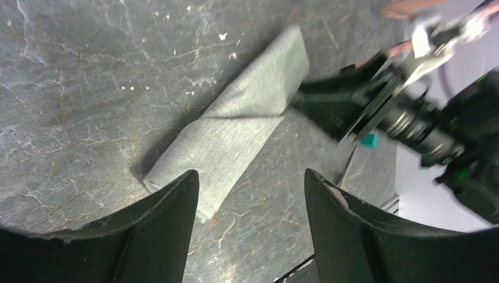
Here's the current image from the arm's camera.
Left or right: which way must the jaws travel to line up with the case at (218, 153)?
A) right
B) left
B
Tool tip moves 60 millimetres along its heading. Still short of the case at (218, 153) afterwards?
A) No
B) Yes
B
